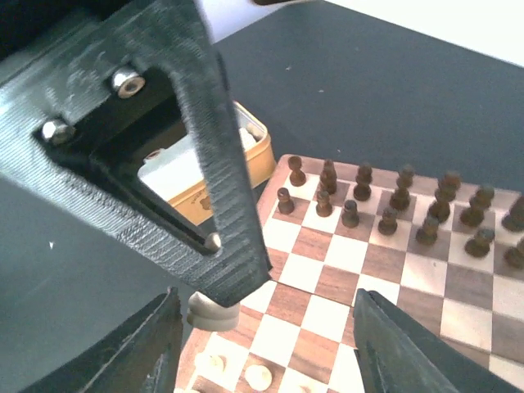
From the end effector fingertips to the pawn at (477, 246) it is 221 millimetres.
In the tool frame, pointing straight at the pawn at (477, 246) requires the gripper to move down.
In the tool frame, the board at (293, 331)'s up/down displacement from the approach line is 127 millimetres down.
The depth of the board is 244 millimetres.
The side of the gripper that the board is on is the right.
